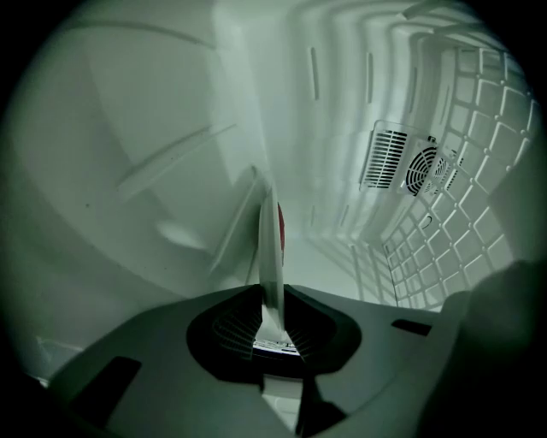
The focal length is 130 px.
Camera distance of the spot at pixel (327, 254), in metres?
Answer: roughly 0.244 m
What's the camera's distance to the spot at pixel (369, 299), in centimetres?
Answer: roughly 17.3 cm
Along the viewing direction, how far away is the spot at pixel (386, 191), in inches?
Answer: roughly 6.4 in
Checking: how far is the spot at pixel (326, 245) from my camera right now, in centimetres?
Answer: roughly 25.6 cm
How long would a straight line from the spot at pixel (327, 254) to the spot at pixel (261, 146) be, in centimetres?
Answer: roughly 22.3 cm
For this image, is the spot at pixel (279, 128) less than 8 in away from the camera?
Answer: yes
